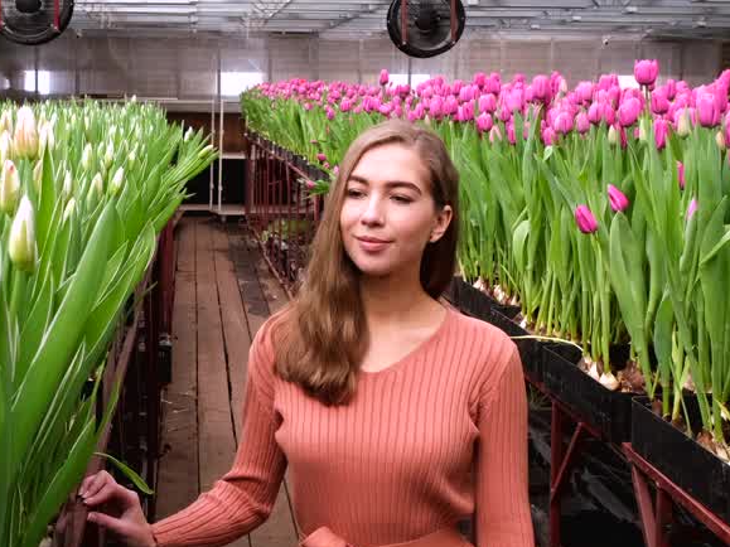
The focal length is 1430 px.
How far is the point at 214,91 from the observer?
23.2 meters

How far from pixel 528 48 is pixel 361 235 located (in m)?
22.4

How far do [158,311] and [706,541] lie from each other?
2234mm

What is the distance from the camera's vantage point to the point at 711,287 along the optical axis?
1.91 metres

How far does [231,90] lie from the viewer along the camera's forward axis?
23.2 metres

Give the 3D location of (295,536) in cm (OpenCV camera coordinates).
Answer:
(-19, 73, 400)

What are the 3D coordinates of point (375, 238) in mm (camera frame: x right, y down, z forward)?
(11, -39, 1630)

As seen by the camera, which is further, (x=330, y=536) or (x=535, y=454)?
(x=535, y=454)

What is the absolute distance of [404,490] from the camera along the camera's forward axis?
1.65 m

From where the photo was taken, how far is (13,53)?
22101 millimetres

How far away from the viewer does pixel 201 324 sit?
7670 mm

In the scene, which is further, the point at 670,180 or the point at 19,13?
the point at 19,13

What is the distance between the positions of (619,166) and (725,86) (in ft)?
1.48

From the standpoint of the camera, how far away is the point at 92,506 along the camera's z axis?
53.6 inches

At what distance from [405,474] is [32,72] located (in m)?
21.8

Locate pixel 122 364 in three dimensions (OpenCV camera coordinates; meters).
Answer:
(-0.29, 0.11, 1.73)

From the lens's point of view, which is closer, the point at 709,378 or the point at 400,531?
the point at 400,531

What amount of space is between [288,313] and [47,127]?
0.37m

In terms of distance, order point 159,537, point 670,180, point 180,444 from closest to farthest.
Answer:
point 159,537
point 670,180
point 180,444

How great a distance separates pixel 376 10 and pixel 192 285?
9.32 m

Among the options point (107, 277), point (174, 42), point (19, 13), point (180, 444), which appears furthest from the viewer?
point (174, 42)

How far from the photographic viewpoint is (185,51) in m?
22.8

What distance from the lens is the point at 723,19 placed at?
19727 millimetres
